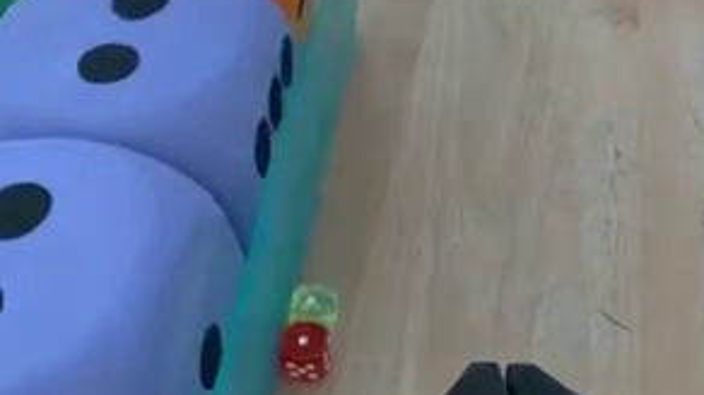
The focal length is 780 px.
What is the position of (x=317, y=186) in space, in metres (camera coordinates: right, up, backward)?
(-0.011, 0.003, -0.275)

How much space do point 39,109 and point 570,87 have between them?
0.197 meters

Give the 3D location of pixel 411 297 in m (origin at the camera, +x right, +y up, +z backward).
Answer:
(0.019, -0.033, -0.251)

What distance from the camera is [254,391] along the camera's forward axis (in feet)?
0.685

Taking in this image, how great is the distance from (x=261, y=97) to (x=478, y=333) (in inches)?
3.80

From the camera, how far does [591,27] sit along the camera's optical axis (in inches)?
13.09

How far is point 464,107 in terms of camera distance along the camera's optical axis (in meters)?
0.307

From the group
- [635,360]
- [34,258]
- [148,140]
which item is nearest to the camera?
[34,258]

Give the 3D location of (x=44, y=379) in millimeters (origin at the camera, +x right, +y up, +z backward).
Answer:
(-59, -36, -155)

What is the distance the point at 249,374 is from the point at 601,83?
190 mm

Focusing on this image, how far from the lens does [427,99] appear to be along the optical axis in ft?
1.022

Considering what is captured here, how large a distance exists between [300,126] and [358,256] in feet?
0.160

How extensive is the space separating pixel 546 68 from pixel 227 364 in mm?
194

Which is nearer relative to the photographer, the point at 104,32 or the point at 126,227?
the point at 126,227

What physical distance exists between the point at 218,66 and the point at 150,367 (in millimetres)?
89

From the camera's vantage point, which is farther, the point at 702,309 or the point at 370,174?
the point at 370,174

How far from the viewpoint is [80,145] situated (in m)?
0.191

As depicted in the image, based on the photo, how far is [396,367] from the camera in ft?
0.771

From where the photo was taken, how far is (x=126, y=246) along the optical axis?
0.575ft

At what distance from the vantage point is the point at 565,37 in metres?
0.329

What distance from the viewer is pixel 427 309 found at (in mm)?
248

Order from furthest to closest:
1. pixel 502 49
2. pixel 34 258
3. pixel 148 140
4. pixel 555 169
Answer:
pixel 502 49 → pixel 555 169 → pixel 148 140 → pixel 34 258

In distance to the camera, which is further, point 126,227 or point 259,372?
point 259,372
